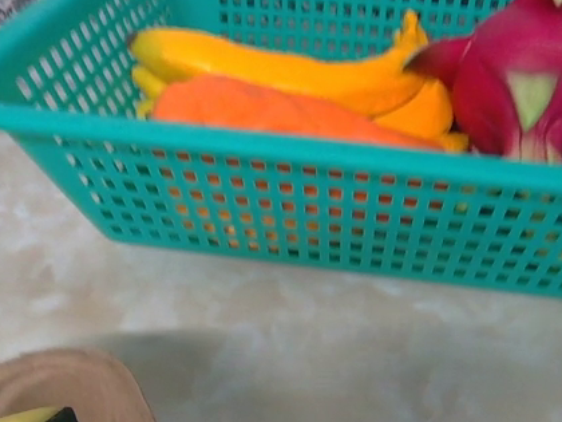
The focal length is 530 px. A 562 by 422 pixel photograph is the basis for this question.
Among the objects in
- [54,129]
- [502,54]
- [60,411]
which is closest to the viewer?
[60,411]

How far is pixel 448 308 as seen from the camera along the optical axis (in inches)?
10.46

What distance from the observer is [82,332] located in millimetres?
265

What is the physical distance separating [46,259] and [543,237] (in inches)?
10.16

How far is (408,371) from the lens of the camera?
24.0 centimetres

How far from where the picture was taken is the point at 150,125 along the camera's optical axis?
208 mm

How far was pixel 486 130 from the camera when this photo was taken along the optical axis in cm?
29.7

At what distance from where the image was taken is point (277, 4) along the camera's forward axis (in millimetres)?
412

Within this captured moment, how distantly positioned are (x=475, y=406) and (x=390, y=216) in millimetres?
94

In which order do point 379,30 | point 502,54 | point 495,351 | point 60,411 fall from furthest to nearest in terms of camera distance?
point 379,30
point 502,54
point 495,351
point 60,411

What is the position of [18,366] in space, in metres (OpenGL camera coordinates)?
(-0.095, -0.056, -0.197)

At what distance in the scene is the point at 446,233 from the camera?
0.23 m

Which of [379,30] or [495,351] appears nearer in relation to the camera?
[495,351]

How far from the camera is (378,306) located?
26.9 centimetres

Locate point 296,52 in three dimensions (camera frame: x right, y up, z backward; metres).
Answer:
(0.013, 0.125, -0.426)

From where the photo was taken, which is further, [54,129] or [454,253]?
[454,253]

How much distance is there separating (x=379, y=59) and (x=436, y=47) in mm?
37

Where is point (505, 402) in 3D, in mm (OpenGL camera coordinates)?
(102, -87, -225)

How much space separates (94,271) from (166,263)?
3.8cm

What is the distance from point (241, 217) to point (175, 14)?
209mm

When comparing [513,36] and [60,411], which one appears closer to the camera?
[60,411]

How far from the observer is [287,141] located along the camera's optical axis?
199 mm

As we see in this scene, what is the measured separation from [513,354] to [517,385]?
0.02 meters
